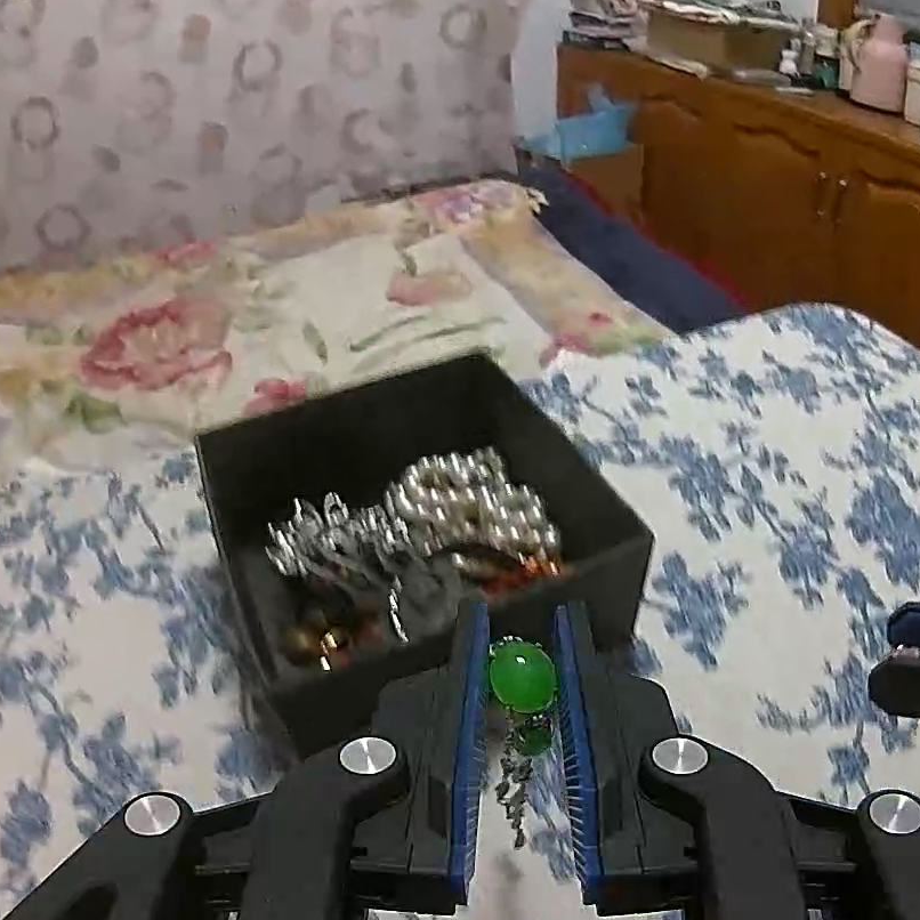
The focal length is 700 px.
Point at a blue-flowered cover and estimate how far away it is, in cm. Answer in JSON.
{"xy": [812, 475], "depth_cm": 32.7}
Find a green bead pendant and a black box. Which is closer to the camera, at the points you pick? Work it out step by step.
Green bead pendant: at (521, 676), depth ≈ 11.3 cm
Black box: at (349, 444), depth ≈ 29.0 cm
Depths: 11.3 < 29.0
Answer: green bead pendant
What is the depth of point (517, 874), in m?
0.184
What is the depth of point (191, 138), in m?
1.673
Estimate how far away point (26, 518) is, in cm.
56.2
